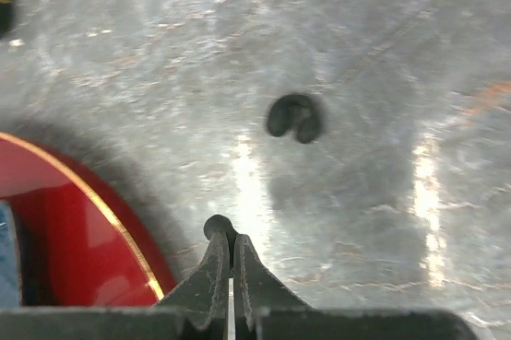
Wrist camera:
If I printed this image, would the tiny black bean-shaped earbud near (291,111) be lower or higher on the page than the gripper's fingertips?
higher
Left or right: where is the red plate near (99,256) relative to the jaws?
left
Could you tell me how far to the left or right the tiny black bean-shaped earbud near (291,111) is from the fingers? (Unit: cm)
right: 3 centimeters
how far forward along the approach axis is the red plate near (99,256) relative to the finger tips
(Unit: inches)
around 2 inches
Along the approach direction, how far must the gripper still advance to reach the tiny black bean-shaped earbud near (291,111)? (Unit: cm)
around 6 centimeters
